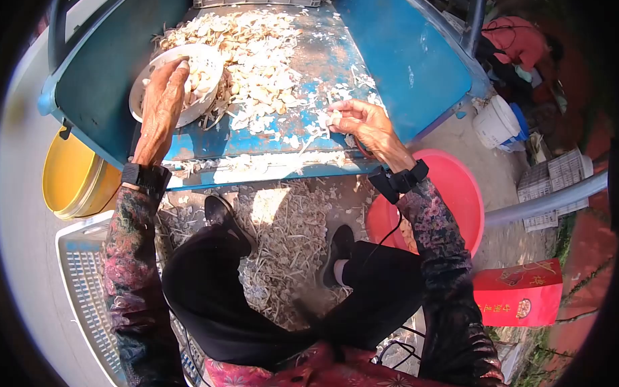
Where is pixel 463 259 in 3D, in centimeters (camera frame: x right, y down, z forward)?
(23.0, 10.1, 23.6)

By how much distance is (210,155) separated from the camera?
34.6cm

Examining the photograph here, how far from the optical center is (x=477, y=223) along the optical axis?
460 millimetres

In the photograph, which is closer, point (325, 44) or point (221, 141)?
point (221, 141)

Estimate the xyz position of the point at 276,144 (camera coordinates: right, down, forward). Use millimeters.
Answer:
(-62, -91, 379)

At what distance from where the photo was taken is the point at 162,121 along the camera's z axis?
173mm

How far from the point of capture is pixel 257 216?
0.687 m

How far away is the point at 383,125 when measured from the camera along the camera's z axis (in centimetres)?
28.9

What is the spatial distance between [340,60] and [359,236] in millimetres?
608

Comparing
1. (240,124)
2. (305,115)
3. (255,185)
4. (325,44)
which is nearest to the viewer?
(240,124)

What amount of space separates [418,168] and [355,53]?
0.444 meters

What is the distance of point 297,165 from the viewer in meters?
0.392

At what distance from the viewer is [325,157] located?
40.5 centimetres

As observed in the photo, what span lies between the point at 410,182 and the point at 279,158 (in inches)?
9.20

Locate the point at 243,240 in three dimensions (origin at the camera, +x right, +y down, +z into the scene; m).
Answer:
(-0.203, 0.148, 0.609)

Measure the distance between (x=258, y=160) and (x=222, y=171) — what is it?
7.1 cm

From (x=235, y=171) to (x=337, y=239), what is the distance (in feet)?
1.535

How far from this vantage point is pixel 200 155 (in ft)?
1.108

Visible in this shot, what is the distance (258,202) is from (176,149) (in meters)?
0.401

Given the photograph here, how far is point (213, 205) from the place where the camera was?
0.621 meters

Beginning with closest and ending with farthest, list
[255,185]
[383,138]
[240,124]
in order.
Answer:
1. [383,138]
2. [240,124]
3. [255,185]

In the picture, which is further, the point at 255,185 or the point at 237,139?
the point at 255,185

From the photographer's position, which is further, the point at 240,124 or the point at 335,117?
the point at 240,124
